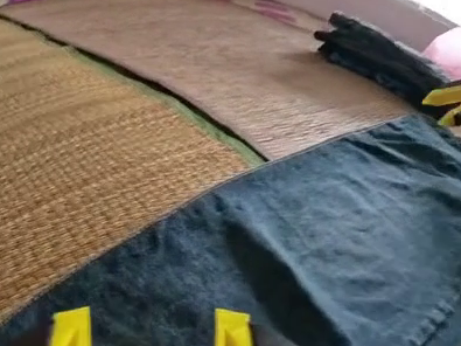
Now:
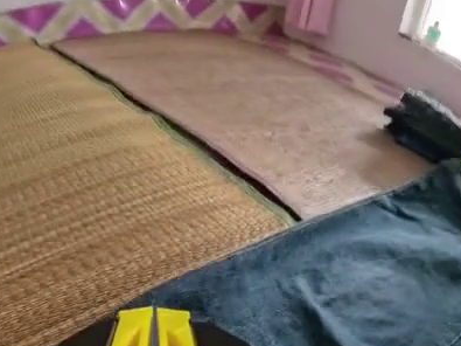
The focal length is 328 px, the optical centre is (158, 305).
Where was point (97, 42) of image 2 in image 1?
[40, 5]
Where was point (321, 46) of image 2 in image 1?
out of view
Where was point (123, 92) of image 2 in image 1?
[48, 37]
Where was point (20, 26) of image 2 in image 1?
out of view
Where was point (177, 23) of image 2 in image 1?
out of view
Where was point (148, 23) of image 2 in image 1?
out of view
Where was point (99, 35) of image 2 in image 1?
out of view
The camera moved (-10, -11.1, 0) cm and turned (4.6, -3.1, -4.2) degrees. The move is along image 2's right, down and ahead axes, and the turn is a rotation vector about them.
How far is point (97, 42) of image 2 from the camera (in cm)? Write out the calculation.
In image 1: (40, 5)
Lens distortion: too large to triangulate
Depth by eye ≈ 102.9 cm
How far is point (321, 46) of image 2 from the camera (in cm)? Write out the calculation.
In image 1: out of view, so can't triangulate
Depth by eye ≈ 133.6 cm
